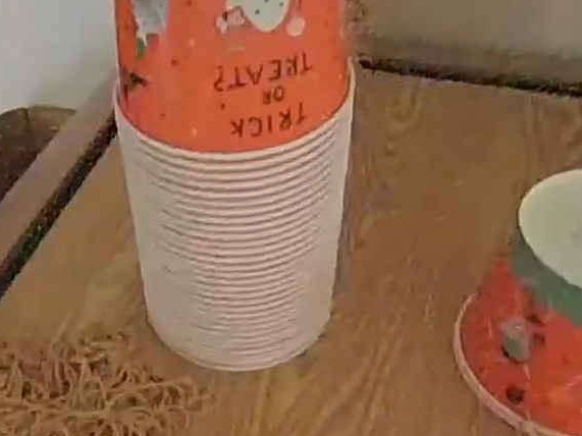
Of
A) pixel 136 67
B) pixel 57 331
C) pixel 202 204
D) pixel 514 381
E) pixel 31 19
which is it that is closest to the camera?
pixel 136 67

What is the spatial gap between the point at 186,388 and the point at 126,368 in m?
0.05

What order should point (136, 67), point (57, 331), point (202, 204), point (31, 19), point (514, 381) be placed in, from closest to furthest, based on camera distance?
point (136, 67), point (202, 204), point (514, 381), point (57, 331), point (31, 19)

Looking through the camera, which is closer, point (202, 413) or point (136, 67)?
point (136, 67)

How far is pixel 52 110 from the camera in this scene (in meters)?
1.30

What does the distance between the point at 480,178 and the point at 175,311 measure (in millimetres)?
442

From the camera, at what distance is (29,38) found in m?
1.26

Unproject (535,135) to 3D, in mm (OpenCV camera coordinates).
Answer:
(263, -89, 866)

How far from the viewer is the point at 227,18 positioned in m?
0.40

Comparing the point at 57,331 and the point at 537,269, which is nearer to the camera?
the point at 537,269

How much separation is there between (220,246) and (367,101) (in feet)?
1.40

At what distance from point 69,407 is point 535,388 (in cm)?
34.4

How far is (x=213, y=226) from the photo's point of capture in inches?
20.71

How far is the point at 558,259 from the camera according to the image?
0.53 m

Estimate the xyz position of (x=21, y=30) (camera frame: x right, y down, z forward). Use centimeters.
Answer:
(-47.7, -33.5, 125.5)

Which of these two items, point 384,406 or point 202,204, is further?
point 384,406

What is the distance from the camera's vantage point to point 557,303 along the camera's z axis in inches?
20.61

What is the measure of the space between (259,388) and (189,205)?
179 millimetres

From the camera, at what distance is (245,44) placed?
0.42 m

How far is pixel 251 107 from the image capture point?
1.442 ft

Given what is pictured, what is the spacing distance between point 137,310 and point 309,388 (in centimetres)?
16.8

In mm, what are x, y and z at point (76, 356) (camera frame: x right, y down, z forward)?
(-177, 115, 586)

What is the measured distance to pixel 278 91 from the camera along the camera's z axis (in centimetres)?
43.9
